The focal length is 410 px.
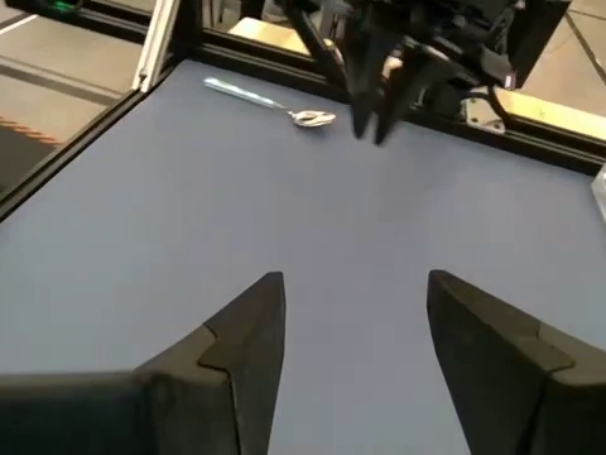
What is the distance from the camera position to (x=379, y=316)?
1.120ft

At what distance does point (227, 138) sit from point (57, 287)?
0.240 meters

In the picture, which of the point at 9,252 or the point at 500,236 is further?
the point at 500,236

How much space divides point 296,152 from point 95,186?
0.213 metres

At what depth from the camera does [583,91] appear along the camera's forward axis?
9.218 ft

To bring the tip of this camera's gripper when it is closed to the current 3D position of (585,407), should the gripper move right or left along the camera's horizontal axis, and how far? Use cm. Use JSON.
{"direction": "right", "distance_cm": 2.2}

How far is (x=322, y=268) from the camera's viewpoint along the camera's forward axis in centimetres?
36.8

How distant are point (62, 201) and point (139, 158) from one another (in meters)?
0.088

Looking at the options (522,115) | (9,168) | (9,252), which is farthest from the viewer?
(522,115)

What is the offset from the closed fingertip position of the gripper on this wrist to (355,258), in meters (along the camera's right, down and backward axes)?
(0.036, 0.010, -0.272)

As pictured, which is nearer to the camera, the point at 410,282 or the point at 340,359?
the point at 340,359

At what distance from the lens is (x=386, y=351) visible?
32.1cm

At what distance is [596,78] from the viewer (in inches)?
117.72

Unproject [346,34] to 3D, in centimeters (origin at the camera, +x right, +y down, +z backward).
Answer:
(3.1, -13.7, -29.3)

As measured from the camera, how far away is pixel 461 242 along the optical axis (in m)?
0.415

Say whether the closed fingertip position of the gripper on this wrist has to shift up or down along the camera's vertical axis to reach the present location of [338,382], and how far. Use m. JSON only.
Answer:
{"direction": "down", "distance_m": 0.094}

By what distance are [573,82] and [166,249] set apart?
342.4 centimetres

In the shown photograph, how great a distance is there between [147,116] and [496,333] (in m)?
0.490

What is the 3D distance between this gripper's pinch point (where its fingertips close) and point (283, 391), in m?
0.206

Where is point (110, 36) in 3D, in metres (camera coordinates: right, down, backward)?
(-0.285, -0.284, -0.614)

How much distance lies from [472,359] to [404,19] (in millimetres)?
269

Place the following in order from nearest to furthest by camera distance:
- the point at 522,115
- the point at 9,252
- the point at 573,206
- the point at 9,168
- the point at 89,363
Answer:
the point at 89,363, the point at 9,252, the point at 9,168, the point at 573,206, the point at 522,115

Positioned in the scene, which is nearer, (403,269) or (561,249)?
(403,269)

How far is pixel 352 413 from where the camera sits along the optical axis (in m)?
0.285

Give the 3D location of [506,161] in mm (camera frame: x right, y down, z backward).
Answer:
(266, -86, -530)

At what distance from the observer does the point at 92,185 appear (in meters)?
0.399

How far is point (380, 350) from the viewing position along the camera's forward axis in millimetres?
320
